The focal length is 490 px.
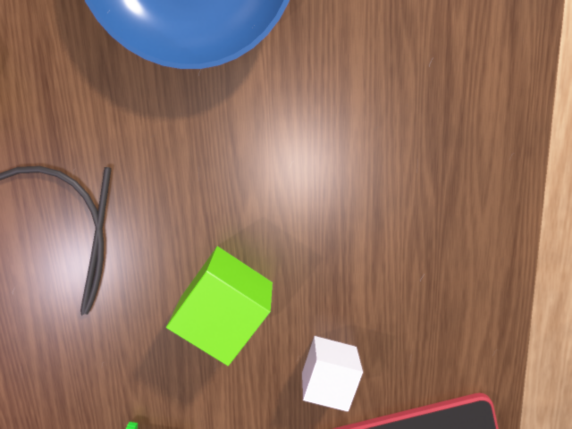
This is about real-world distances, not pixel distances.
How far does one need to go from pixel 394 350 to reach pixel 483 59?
22.1 cm

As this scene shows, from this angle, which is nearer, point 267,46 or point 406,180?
point 267,46

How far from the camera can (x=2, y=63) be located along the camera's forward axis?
1.075ft

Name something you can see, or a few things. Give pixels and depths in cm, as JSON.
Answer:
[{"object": "cube", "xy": [222, 307], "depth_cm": 32.0}, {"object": "block", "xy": [331, 374], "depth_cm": 35.1}]

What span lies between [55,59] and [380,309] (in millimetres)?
288

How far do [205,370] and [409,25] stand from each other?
11.52 inches

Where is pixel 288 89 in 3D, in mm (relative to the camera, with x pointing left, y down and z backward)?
(-2, -84, -332)

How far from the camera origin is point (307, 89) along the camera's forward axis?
332 mm

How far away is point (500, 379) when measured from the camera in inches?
15.36

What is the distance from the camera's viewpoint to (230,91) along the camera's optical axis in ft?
1.090

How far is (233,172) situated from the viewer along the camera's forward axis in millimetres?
347

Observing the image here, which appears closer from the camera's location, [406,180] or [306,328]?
[406,180]

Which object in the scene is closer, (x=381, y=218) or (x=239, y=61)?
(x=239, y=61)

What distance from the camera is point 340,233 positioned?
1.176 ft

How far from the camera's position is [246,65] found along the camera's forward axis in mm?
328

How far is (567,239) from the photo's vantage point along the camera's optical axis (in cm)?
102.3

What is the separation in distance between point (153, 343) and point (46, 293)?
8.8 cm

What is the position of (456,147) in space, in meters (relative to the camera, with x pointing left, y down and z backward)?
(-0.118, -0.047, -0.342)
